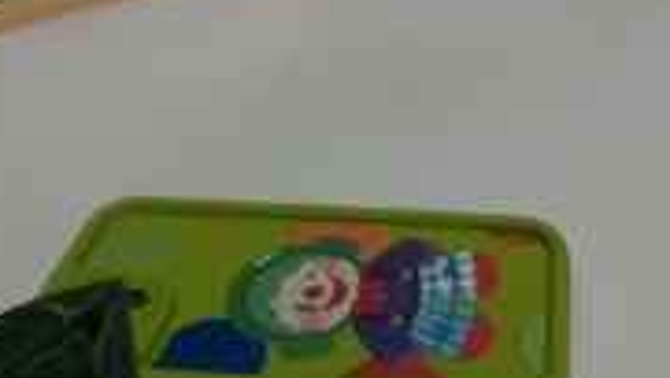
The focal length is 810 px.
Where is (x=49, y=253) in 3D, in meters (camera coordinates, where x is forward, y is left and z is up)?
(0.276, 0.090, -0.022)

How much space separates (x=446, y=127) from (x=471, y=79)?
36 mm

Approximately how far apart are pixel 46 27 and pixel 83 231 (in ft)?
0.578

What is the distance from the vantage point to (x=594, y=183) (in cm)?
27.4

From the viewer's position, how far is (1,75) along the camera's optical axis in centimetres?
37.2

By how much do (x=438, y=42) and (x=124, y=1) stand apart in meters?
0.158

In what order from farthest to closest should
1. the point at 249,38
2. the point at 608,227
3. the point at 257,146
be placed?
the point at 249,38 → the point at 257,146 → the point at 608,227

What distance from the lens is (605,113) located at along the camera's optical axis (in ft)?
1.006

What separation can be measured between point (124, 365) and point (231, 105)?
0.837 ft

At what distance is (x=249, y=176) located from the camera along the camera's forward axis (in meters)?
0.298

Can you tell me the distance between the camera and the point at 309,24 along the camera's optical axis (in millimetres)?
386

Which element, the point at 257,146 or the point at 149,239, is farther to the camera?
the point at 257,146

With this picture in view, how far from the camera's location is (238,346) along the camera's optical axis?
220 millimetres

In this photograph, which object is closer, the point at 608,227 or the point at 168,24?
the point at 608,227

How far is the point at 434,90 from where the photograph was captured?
331 millimetres

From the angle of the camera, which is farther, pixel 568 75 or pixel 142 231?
pixel 568 75

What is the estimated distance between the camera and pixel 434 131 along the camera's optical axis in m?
0.307

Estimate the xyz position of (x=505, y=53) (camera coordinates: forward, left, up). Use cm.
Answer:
(34.9, -7.4, 5.8)

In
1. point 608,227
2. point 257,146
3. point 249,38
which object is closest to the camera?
point 608,227

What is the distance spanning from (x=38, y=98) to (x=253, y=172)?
0.110 metres

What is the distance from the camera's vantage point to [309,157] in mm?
302

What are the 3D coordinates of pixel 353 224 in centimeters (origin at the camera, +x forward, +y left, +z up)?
(25.4, -0.6, -1.1)

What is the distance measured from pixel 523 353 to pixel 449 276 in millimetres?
35
